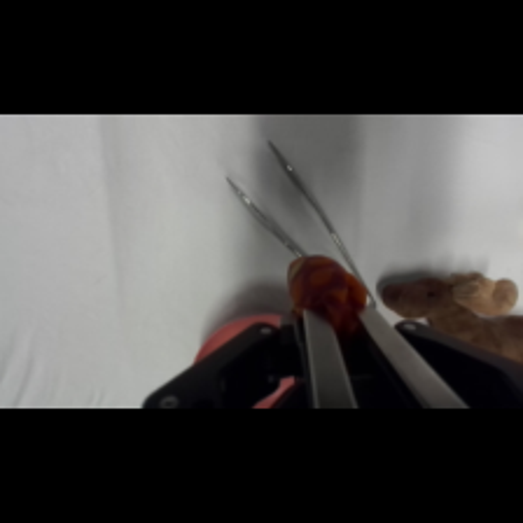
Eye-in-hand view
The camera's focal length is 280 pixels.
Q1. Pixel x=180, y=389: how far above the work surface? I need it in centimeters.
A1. Approximately 27.0 centimetres

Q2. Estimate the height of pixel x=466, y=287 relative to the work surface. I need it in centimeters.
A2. Approximately 5.1 centimetres

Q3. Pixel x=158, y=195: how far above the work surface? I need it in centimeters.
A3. Approximately 0.0 centimetres

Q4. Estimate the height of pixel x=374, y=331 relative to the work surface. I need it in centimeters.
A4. Approximately 24.7 centimetres

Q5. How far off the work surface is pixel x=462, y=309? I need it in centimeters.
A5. Approximately 4.7 centimetres

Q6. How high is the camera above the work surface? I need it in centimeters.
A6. Approximately 34.3 centimetres

